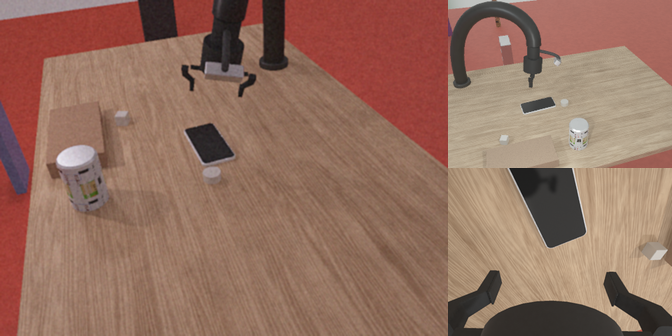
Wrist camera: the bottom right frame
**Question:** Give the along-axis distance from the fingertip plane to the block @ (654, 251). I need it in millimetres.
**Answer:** Something like 152 millimeters.

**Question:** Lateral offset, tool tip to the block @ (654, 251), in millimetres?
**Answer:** Probably 206 millimeters right.

